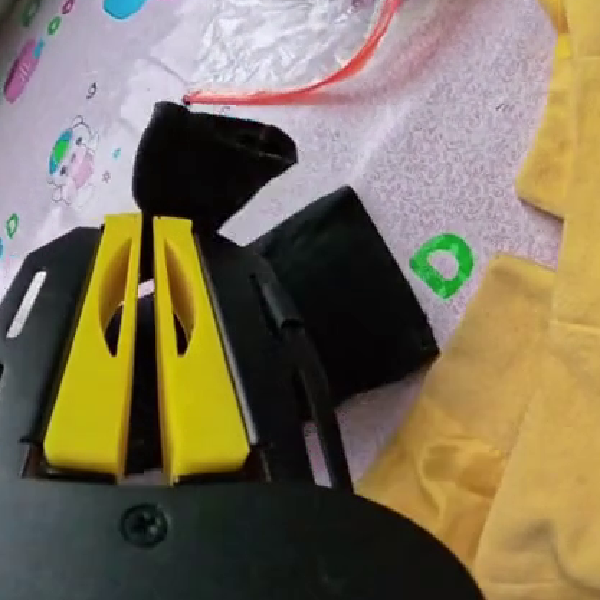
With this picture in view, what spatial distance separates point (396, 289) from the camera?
33.4 cm

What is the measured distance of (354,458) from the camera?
338 mm

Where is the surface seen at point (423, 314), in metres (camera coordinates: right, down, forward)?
(0.098, 0.013, 0.325)

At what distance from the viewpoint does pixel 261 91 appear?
0.39 m

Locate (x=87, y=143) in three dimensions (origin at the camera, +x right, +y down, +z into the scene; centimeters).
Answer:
(-30.8, -23.0, 50.5)

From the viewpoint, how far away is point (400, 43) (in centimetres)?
33.4

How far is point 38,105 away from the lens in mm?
580

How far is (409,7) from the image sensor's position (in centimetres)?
32.8

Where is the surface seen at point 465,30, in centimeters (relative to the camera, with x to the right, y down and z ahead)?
(16.8, -22.1, 30.9)

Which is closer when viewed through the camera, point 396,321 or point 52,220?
point 396,321

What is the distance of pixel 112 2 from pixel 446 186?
0.62 metres

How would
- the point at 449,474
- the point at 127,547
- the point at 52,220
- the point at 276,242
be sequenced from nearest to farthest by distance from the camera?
the point at 127,547, the point at 449,474, the point at 276,242, the point at 52,220

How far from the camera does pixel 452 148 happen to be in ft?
1.05

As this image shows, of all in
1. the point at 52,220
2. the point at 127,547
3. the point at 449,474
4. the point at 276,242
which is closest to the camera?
the point at 127,547

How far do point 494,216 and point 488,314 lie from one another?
74mm

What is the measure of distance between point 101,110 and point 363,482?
0.57m

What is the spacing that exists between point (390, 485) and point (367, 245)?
19.1cm

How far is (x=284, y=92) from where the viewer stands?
37.9 cm

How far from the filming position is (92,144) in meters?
0.50

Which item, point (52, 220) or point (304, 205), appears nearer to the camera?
point (304, 205)

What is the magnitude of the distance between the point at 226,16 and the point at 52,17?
53.1 centimetres

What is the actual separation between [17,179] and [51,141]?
119 mm

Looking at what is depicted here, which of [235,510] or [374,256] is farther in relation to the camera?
[374,256]
